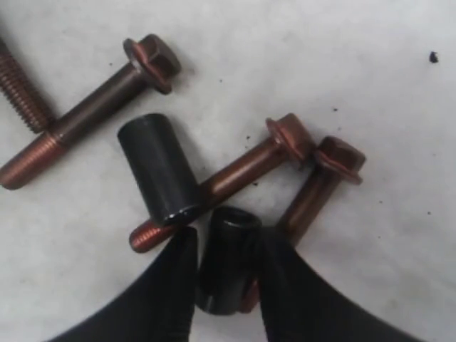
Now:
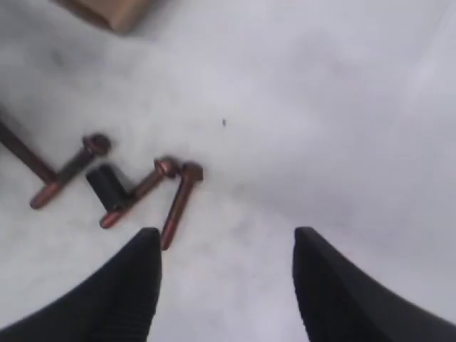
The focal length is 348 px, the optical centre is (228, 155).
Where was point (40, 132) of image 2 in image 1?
out of view
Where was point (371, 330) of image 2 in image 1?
on the gripper
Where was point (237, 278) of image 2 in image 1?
out of view
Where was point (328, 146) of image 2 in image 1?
out of view
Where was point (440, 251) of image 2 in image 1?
out of view
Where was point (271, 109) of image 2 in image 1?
out of view
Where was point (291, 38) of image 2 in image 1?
out of view
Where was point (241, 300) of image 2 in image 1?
out of view
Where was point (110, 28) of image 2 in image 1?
out of view
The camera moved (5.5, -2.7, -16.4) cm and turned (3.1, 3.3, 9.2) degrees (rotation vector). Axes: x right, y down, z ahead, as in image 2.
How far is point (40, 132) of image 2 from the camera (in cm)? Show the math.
Match in image 1: out of view, so can't triangulate
Depth by eye ≈ 26.9 cm
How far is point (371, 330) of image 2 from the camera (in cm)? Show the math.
Match in image 1: it moves with the camera, so can't triangulate
Depth by eye ≈ 6.4 cm
